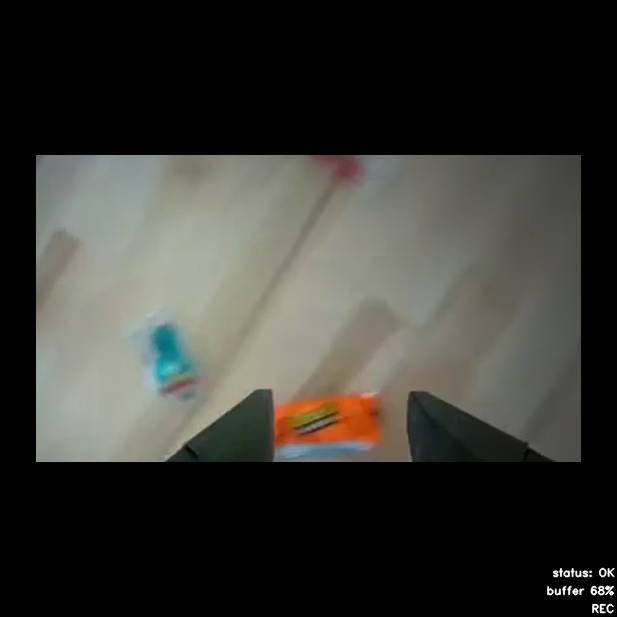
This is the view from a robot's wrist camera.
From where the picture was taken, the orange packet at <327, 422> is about 28.0 centimetres away.
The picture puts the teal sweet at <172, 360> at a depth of 30.8 centimetres.
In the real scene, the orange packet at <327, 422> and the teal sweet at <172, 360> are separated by 11.5 centimetres, point to point.
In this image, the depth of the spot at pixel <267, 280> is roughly 31.0 centimetres.
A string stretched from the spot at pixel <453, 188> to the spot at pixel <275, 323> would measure 14.7 centimetres.
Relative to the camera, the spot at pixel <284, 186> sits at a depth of 31.5 centimetres.
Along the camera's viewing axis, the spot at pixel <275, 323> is 30.6 centimetres out.
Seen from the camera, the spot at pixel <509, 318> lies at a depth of 28.6 centimetres.
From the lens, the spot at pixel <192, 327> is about 31.4 centimetres away.
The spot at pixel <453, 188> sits 29.9 centimetres from the camera.
